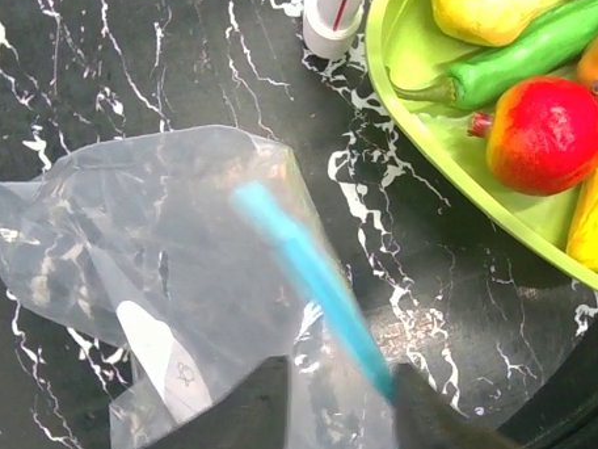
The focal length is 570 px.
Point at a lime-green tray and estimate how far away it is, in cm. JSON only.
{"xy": [408, 47], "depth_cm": 38.1}
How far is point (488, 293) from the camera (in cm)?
41.7
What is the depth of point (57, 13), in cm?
35.7
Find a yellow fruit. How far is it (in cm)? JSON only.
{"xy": [481, 12], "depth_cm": 33.7}
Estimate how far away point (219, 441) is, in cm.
8.9
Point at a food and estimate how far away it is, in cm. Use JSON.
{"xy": [543, 130], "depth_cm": 33.9}
